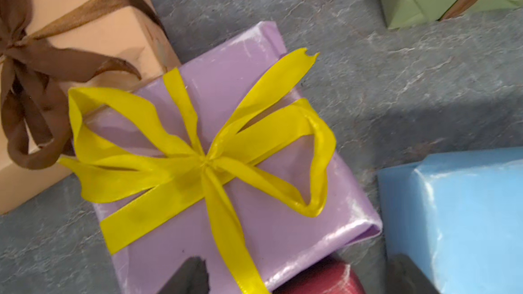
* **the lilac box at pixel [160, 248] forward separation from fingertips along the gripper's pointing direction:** 4.9cm
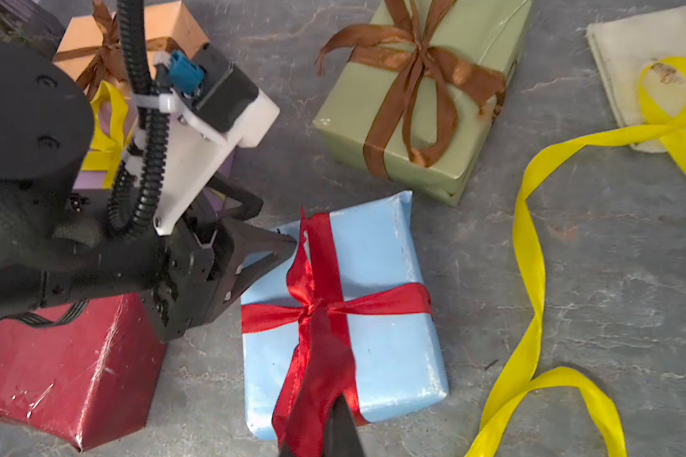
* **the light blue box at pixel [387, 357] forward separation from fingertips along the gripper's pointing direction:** 12.7cm
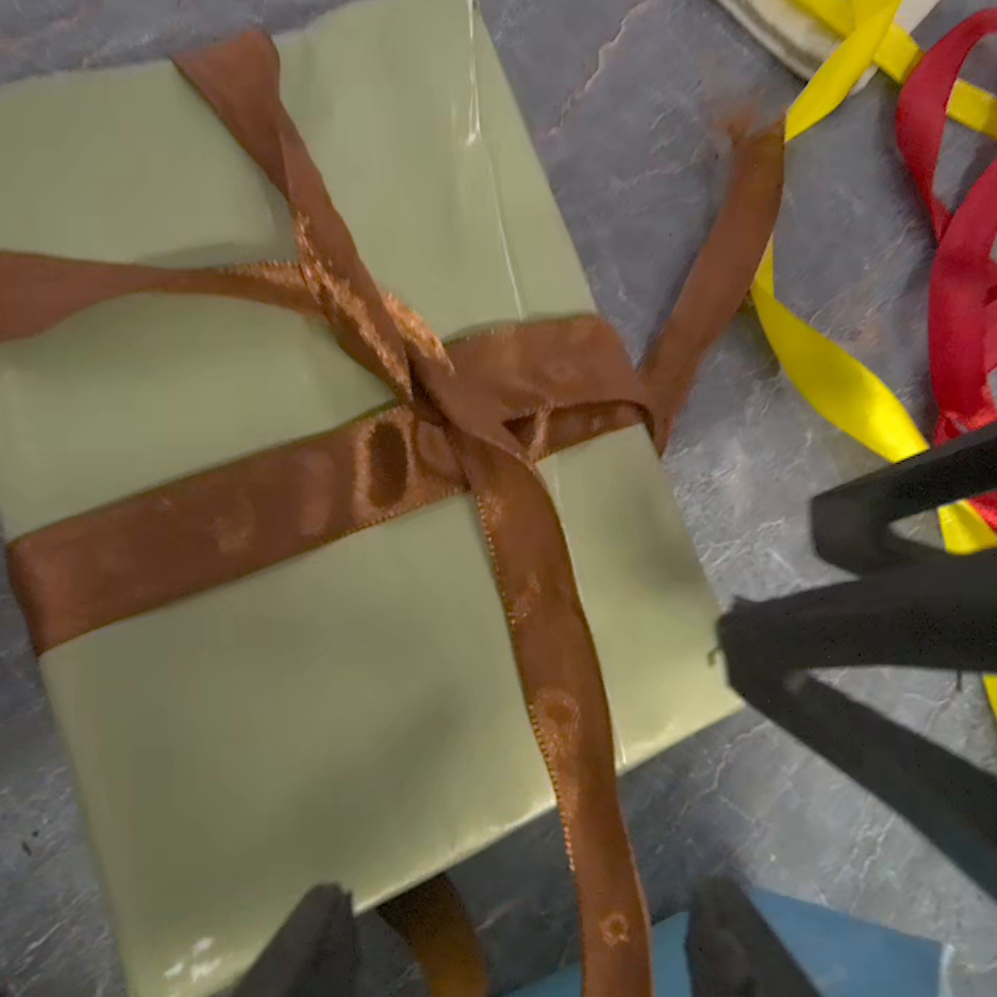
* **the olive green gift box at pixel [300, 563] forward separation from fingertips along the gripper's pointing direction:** 5.7cm
